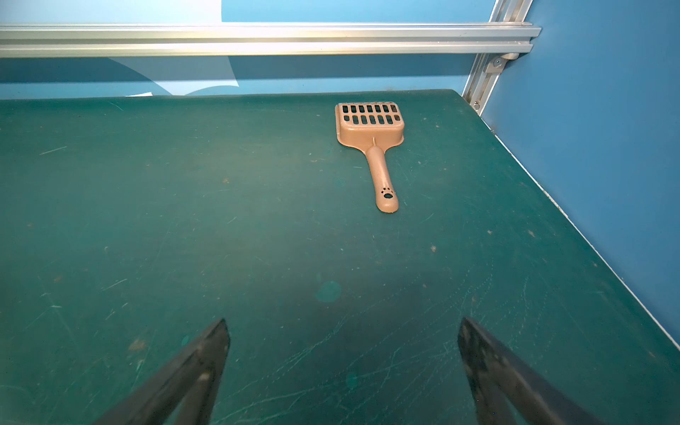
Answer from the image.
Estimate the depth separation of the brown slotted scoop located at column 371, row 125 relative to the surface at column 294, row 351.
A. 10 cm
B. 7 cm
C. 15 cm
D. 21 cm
C.
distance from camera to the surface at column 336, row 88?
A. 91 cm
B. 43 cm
B.
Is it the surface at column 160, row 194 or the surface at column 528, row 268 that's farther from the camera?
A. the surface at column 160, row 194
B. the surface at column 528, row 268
A.
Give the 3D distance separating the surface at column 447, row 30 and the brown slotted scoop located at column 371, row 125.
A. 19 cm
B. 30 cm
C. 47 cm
A.
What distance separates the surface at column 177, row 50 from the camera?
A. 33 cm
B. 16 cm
A.
